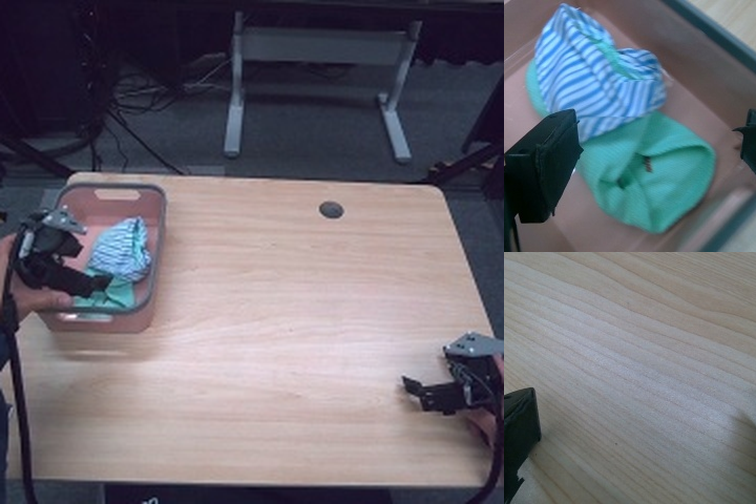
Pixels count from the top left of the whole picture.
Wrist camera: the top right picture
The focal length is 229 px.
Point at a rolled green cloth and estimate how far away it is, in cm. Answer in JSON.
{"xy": [653, 173], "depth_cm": 20.4}
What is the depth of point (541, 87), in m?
0.213
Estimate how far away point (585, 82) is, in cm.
18.9
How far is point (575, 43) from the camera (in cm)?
20.0
